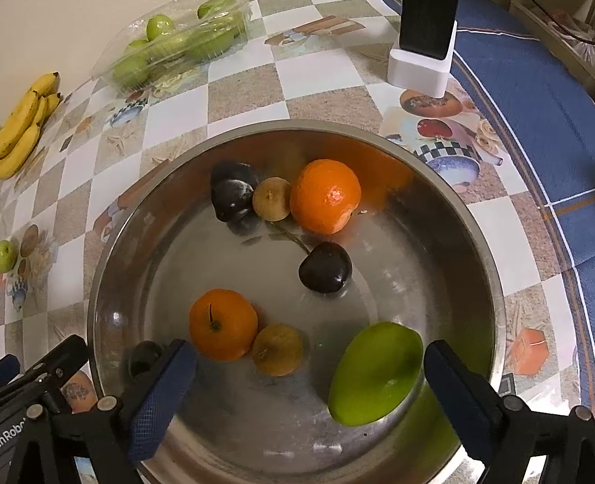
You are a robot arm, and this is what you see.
**How much distance lies between the surface at 103,317 and the surface at 110,378, point to point?
A: 2 centimetres B: 4 centimetres**
B

**How much distance lies between the surface at 438,200 and the surface at 511,268, point to point?
A: 5 centimetres B: 11 centimetres C: 17 centimetres D: 7 centimetres**
D

**How much distance lies between the surface at 286,455 and the surface at 245,276, point to point?
A: 23 centimetres B: 103 centimetres C: 11 centimetres D: 49 centimetres**
C

